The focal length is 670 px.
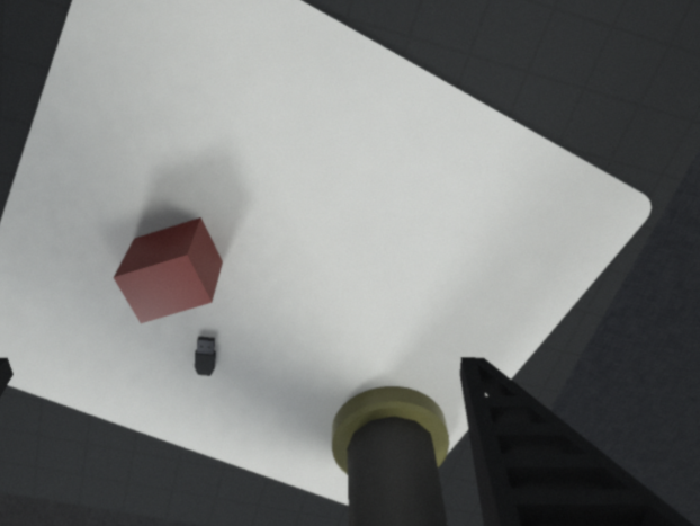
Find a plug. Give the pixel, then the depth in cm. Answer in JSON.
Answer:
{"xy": [205, 356], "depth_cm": 47.6}

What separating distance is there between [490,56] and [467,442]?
0.998ft

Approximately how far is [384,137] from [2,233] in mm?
252

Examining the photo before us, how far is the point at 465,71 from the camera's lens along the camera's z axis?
389 millimetres

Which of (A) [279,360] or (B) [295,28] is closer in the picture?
(B) [295,28]

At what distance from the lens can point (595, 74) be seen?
15.44 inches

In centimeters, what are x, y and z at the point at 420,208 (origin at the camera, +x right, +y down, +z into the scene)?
(4.5, -3.5, 43.0)

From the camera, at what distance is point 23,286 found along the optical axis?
0.451 metres

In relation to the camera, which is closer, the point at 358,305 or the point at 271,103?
the point at 271,103

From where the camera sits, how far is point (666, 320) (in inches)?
63.69

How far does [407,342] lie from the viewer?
1.587ft

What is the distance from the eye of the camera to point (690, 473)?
1889 mm

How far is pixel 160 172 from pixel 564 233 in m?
0.262

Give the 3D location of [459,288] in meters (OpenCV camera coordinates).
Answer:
(0.075, 0.018, 0.461)

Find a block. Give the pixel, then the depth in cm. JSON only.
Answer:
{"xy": [170, 270], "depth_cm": 39.2}

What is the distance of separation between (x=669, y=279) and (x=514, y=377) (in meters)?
1.221

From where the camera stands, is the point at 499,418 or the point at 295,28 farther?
the point at 295,28

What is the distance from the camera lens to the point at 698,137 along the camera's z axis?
16.28 inches

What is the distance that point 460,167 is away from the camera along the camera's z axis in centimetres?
41.6
